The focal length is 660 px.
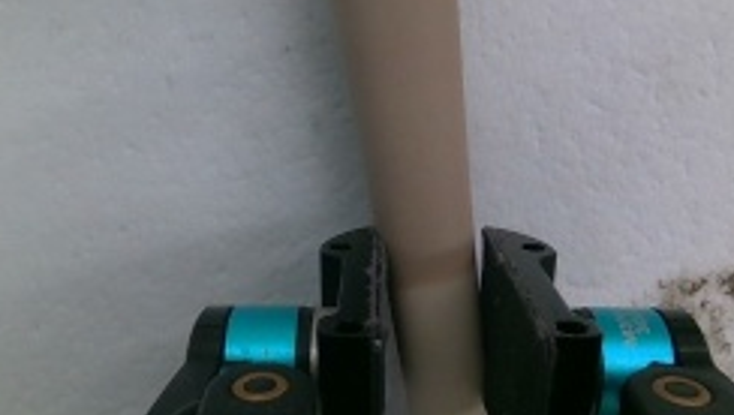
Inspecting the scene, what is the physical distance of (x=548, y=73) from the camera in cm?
11.2

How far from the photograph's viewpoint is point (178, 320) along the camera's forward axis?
11.1 centimetres

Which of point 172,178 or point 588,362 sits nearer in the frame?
point 588,362

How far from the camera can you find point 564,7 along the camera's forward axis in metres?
0.111

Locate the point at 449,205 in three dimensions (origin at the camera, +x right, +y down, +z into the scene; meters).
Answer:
(0.011, 0.000, 0.089)

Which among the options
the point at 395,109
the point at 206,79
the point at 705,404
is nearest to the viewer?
the point at 705,404

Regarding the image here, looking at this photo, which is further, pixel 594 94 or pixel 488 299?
pixel 594 94

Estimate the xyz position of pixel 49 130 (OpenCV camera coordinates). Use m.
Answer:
(-0.052, -0.012, 0.108)

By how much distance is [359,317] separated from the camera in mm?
72

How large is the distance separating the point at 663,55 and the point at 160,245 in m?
0.091

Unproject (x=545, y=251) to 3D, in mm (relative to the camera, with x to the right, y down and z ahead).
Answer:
(24, 6, 88)

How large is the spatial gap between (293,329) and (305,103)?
47 millimetres

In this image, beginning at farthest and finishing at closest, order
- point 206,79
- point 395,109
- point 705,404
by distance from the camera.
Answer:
point 206,79 > point 395,109 > point 705,404

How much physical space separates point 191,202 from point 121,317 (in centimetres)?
2.3

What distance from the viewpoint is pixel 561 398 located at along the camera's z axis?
2.72 inches

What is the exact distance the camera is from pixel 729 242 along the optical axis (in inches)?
4.58

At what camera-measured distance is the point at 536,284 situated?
0.260 ft

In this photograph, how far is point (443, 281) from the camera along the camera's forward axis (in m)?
0.091

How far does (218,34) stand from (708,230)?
3.59 inches

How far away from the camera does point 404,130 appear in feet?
0.288

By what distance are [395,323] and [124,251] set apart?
48 millimetres

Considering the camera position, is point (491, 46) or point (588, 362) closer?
point (588, 362)

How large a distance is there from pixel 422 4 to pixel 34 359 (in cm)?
8.6
